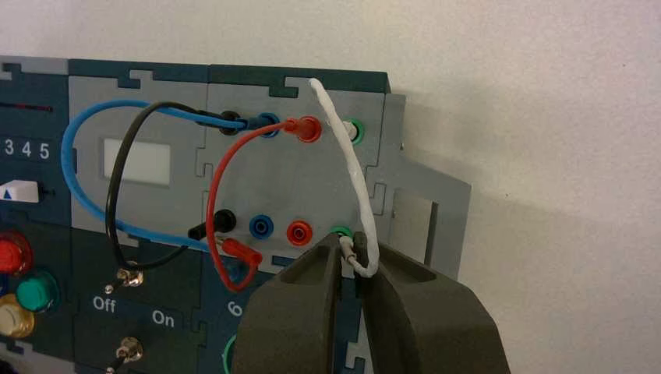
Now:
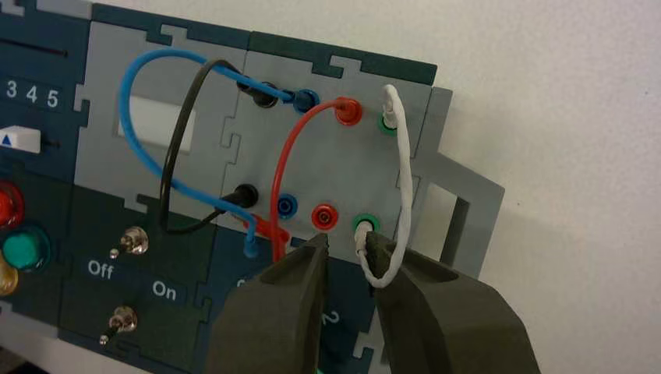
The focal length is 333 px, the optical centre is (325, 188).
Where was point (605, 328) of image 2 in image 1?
[617, 313]
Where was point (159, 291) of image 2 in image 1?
[158, 320]
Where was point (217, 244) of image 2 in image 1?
[204, 269]
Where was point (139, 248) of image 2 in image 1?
[136, 281]
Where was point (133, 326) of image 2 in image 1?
[139, 355]
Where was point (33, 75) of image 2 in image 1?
[26, 132]
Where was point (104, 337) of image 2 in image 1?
[110, 369]
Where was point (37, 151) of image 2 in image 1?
[36, 201]
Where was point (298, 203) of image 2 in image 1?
[274, 223]
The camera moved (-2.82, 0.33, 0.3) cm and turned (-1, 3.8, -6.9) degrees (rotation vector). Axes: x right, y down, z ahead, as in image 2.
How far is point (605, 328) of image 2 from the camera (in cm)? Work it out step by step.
Match in image 1: (617, 313)
Lens distortion: small
With the camera's turn undone = (617, 313) rotated by (1, -3.8, 6.9) degrees = (563, 331)
Parallax in x = 563 - 605 = -42 px
Pixels from centre = 563 - 325 = 238 px
Depth = (focal length · move right - pixels from centre · move ahead) / parallax = (333 · (-2.82) - 238 · 0.3) / (-42) = (-939.06 - 71.4) / (-42) = -1010.46 / (-42) = 24.1 cm
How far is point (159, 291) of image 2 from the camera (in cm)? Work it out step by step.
Match in image 1: (158, 320)
Lens distortion: small
With the camera's turn undone = (158, 320) rotated by (1, -3.8, 6.9) degrees = (116, 295)
Parallax in x = 116 - 159 = -43 px
Pixels from centre = 116 - 325 = -209 px
Depth = (focal length · move right - pixels from centre · move ahead) / parallax = (333 · (-2.82) - (-209) · 0.3) / (-43) = (-939.06 - (-62.7)) / (-43) = -876.36 / (-43) = 20.4 cm
